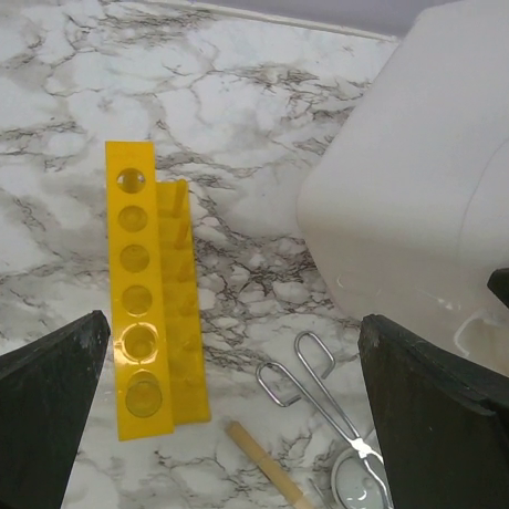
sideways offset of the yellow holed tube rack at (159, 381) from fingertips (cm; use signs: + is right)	-6.1
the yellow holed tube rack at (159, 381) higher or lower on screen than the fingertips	lower
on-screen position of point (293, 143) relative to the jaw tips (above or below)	above
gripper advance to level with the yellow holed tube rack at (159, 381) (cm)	5.8
